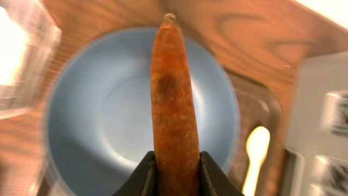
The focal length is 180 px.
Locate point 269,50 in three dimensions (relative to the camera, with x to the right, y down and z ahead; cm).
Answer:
(16.0, -8.1, 29.8)

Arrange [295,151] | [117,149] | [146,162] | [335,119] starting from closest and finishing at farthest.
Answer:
1. [146,162]
2. [117,149]
3. [335,119]
4. [295,151]

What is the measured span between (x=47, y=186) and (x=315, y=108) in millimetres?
381

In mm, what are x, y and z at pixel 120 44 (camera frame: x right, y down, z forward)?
(-59, -59, 190)

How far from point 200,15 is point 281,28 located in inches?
6.19

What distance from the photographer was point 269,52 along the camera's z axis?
0.298 metres

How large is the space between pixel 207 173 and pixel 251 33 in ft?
0.916

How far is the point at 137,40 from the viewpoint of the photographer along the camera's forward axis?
196 millimetres

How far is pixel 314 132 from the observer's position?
267 millimetres

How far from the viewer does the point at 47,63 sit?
0.190m

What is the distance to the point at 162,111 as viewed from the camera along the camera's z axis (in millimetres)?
87

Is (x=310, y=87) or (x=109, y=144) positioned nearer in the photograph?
(x=109, y=144)

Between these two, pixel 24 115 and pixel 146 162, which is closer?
pixel 146 162

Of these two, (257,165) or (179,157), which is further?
(257,165)

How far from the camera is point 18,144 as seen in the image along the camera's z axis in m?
0.187

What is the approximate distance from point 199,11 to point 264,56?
0.133 metres

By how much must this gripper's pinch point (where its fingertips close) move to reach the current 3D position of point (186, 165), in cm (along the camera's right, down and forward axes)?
(0.6, -0.4, -1.6)

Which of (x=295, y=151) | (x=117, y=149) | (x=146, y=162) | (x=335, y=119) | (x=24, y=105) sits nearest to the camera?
(x=146, y=162)

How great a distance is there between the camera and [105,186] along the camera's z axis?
0.192 m

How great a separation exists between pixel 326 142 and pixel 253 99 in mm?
114

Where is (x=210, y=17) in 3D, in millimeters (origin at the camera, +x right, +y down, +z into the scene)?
(52, -121, 264)

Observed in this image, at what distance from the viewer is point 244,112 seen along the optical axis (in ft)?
0.909

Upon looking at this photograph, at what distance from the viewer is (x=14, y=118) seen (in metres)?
0.186

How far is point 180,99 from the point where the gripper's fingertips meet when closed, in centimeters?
3.4

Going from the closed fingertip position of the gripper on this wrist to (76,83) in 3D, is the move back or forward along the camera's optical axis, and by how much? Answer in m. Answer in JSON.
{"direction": "forward", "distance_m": 0.081}

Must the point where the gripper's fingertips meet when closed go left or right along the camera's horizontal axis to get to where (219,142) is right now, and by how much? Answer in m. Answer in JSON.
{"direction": "right", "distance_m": 0.056}

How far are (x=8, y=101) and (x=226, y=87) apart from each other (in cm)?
21.6
